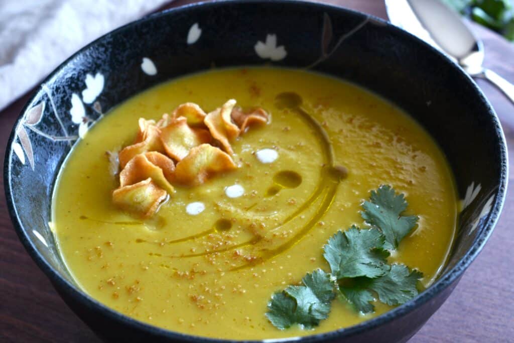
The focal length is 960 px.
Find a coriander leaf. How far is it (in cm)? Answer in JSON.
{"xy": [384, 288], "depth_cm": 31.1}
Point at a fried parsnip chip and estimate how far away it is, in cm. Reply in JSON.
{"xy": [202, 165], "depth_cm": 35.2}
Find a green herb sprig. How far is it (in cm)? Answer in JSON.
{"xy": [354, 267], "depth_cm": 31.4}
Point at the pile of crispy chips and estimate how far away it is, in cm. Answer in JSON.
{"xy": [178, 153], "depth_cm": 36.1}
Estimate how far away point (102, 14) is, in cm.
45.2
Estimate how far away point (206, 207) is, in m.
0.345
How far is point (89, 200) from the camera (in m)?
0.353
